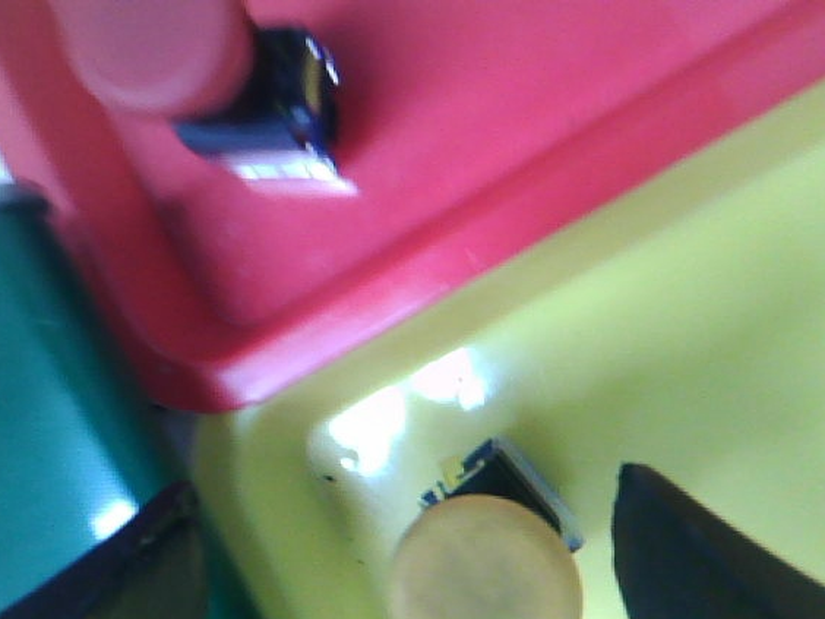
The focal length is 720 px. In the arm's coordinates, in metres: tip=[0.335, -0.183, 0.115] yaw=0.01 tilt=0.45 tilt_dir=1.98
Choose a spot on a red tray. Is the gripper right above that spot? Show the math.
Red tray: at (500, 117)
Spot straight below the gripper: (443, 502)
Error right in the image ≈ 0.009 m
Error up in the image ≈ 0.100 m
Image right, in the arm's axes = (cos(yaw), sin(yaw)) = (cos(0.01), sin(0.01)) = (1.000, 0.010)
Image up, in the arm's axes = (-sin(yaw), cos(yaw)) = (-0.010, 1.000)
Move = error right × image right + error up × image up = 0.009 × (1.000, 0.010) + 0.100 × (-0.010, 1.000) = (0.008, 0.100) m
New position = tip + move = (0.335, -0.183) + (0.008, 0.100) = (0.343, -0.083) m
Length of the move = √(0.008² + 0.100²) = 0.100 m
Lined up (within 0.02 m)? 0.100 ≥ 0.02, so no
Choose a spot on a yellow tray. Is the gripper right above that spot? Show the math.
Yellow tray: at (686, 332)
Spot straight below the gripper: (443, 502)
Error right in the image ≈ 0.059 m
Error up in the image ≈ 0.035 m
Image right, in the arm's axes = (cos(yaw), sin(yaw)) = (cos(0.01), sin(0.01)) = (1.000, 0.010)
Image up, in the arm's axes = (-sin(yaw), cos(yaw)) = (-0.010, 1.000)
Move = error right × image right + error up × image up = 0.059 × (1.000, 0.010) + 0.035 × (-0.010, 1.000) = (0.059, 0.036) m
New position = tip + move = (0.335, -0.183) + (0.059, 0.036) = (0.394, -0.147) m
Length of the move = √(0.059² + 0.036²) = 0.069 m
Lined up (within 0.02 m)? 0.069 ≥ 0.02, so no
